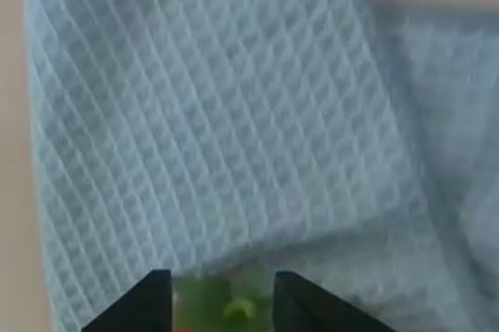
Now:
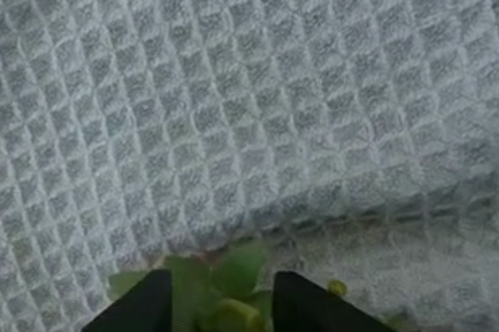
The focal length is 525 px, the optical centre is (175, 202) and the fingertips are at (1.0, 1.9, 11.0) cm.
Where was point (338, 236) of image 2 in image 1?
[311, 252]
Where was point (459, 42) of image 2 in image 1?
[372, 125]
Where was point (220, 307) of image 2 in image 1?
[239, 305]
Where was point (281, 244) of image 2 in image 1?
[275, 261]
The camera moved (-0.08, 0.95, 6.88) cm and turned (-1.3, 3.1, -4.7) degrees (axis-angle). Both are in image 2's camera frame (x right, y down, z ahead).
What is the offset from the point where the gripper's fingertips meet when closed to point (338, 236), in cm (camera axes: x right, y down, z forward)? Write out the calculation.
Match in image 1: (311, 252)
Lens distortion: small
Corrected for the turn = (311, 252) rotated by (1.3, -3.1, 4.7) degrees = (277, 249)
Shift in x = 277 − 338 = -61 px
Pixels from centre = 277 − 175 = 102 px
Depth = (focal length × move right − pixels from centre × move ahead) / shift = (525 × (-0.08) − 102 × 6.88) / (-61) = (-42 − 701.76) / (-61) = -743.76 / (-61) = 12.2 cm
Right of the camera = (x − centre x) × depth / focal length = (338 − 175) × 12.2 / 525 = 3.8 cm
Down from the camera = (y − centre y) × depth / focal length = (236 − 202) × 12.2 / 525 = 0.8 cm
From the fingertips = (right, down, depth) − fingertips = (3.8, 0.8, 12.2) − (1.0, 1.9, 11.0) = (2.8, -1.1, 1.2) cm
Between the fingers? no
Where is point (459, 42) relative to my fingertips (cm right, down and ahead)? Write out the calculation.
Match in image 1: (372, 125)
Lens distortion: small
Corrected for the turn = (372, 125) rotated by (1.3, -3.1, 4.7) degrees = (347, 129)
Shift in x = 347 − 459 = -112 px
Pixels from centre = 347 − 175 = 172 px
Depth = (focal length × move right − pixels from centre × move ahead) / shift = (525 × (-0.08) − 172 × 6.88) / (-112) = (-42 − 1183.36) / (-112) = -1225.36 / (-112) = 10.9 cm
Right of the camera = (x − centre x) × depth / focal length = (459 − 175) × 10.9 / 525 = 5.9 cm
Down from the camera = (y − centre y) × depth / focal length = (42 − 202) × 10.9 / 525 = -3.3 cm
From the fingertips = (right, down, depth) − fingertips = (5.9, -3.3, 10.9) − (1.0, 1.9, 11.0) = (4.9, -5.2, -0.1) cm
Between the fingers? no
